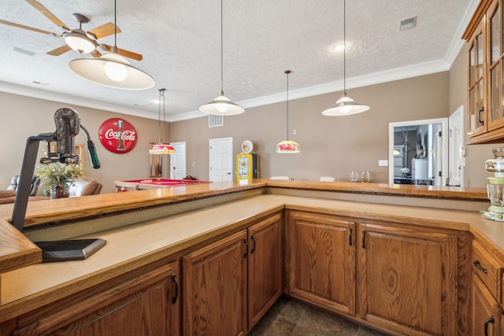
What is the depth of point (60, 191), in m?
3.396
